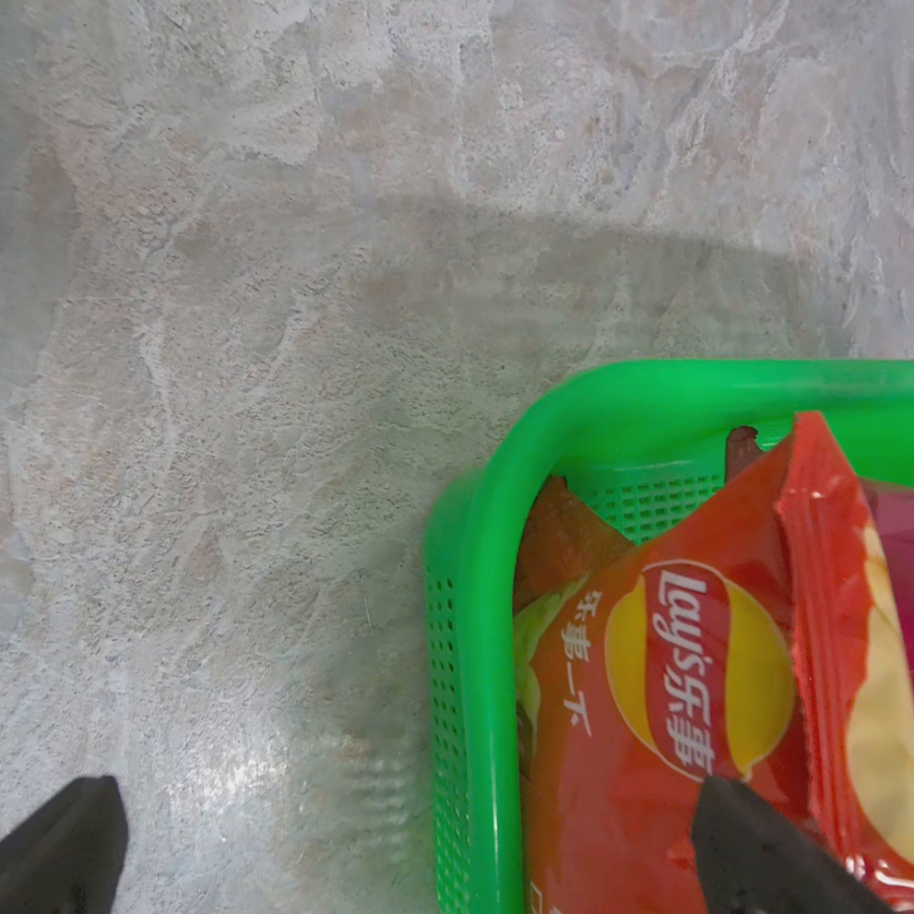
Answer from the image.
Does the red-orange bag @ <659, 696> have to move farther from or closer to the camera to get to the green basket @ <893, 409>?
Answer: Farther
If the robot picked up the red-orange bag @ <659, 696>, would it need to carry it left or right to reach the green basket @ <893, 409>?
Answer: Right
Does the green basket @ <893, 409> need to move down or up in the image so that it reaches the red-orange bag @ <659, 696>?
Answer: Down
